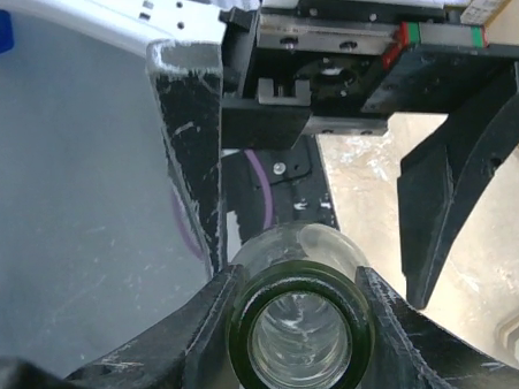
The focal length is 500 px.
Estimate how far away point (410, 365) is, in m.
0.092
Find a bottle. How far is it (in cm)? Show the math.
Position in the image: (300, 322)
Endpoints: (229, 318), (371, 318)
Apparent span = 371 - 229 = 142 px
True span ≈ 2.9 cm
Depth = focal length × true span / apparent span = 500 × 2.9 / 142 = 10.2 cm
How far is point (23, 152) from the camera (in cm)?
66.1
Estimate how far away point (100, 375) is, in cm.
8.3
